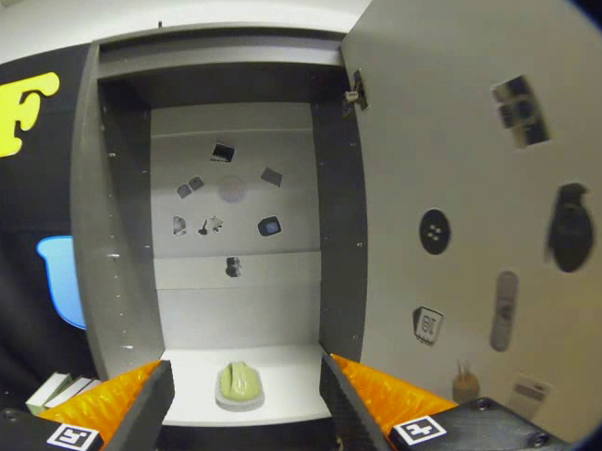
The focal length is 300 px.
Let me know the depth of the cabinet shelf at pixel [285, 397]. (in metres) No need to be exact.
About 0.40 m

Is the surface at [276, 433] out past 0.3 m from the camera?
Yes

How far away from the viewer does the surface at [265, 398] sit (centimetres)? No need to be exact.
About 39 cm

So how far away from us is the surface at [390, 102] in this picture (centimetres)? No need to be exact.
About 30 cm

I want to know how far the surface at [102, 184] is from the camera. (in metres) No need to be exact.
About 0.31 m

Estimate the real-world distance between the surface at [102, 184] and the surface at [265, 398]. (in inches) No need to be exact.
About 17 in

